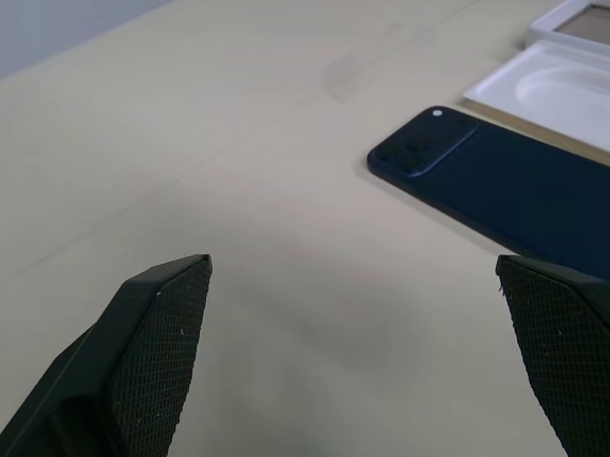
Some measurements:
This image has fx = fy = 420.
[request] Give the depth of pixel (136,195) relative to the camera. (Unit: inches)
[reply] Approx. 11.6 inches.
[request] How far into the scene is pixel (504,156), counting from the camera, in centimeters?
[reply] Approx. 24.3 centimeters.
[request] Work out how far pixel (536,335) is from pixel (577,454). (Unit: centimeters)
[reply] Approx. 2.1 centimeters.
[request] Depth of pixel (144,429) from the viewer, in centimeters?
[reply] Approx. 6.6 centimeters.
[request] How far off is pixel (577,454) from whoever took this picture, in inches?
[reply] Approx. 2.8 inches.
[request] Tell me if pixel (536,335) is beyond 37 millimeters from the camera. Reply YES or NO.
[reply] YES.
